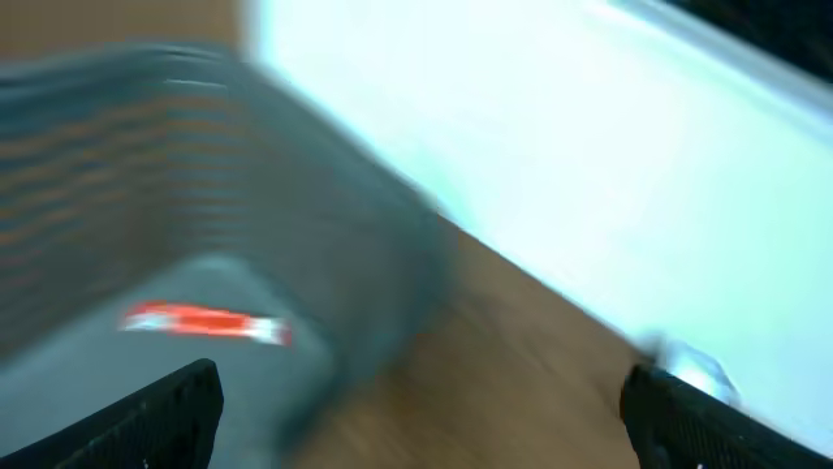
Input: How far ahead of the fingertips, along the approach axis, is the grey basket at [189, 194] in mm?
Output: Depth-wise, along the approach, the grey basket lies in front of the fingers by 327 mm.
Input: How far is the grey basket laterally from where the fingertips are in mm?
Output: The left/right gap between the gripper fingers and the grey basket measures 232 mm to the left.
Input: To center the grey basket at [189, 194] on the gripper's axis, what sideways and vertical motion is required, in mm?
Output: Aligning the claw with the grey basket at [189, 194] in the gripper's own frame takes 232 mm to the left and 78 mm down.
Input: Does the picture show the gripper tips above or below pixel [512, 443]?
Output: The gripper tips appear above pixel [512, 443] in the picture.
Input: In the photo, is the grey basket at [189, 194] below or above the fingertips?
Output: The grey basket at [189, 194] appears above the fingertips in the photo.
